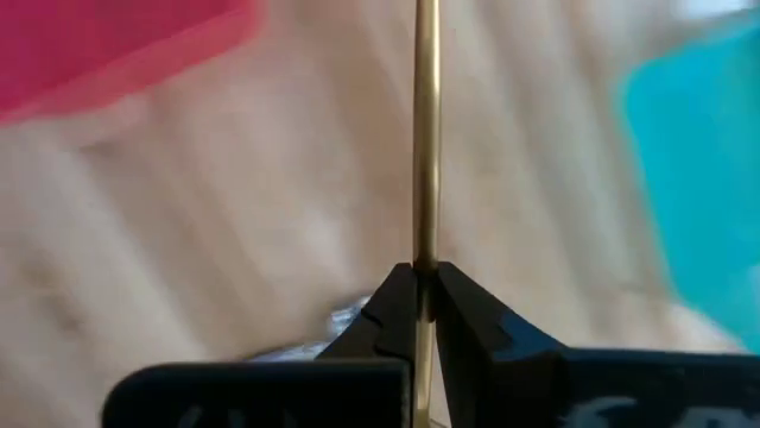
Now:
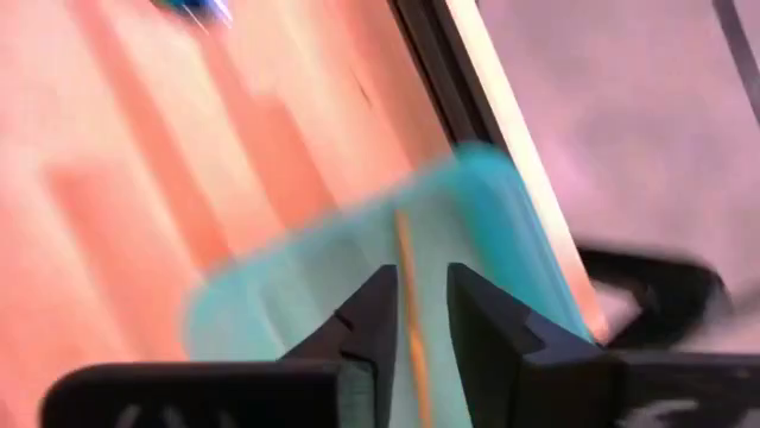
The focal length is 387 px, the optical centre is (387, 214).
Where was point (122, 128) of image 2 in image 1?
out of view
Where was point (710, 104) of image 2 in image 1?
out of view
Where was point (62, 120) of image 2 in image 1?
out of view
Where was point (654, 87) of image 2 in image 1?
out of view
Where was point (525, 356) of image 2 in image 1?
on the gripper
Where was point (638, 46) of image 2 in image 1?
out of view
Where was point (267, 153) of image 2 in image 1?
out of view
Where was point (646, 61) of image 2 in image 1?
out of view
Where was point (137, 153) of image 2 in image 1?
out of view
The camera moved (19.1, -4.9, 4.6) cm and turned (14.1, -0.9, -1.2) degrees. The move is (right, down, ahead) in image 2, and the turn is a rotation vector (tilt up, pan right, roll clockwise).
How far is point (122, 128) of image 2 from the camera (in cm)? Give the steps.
Match in image 1: out of view, so can't triangulate
Depth ~ 18.4 cm
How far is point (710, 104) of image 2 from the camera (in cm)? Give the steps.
Match in image 1: out of view, so can't triangulate
Depth ~ 111.0 cm
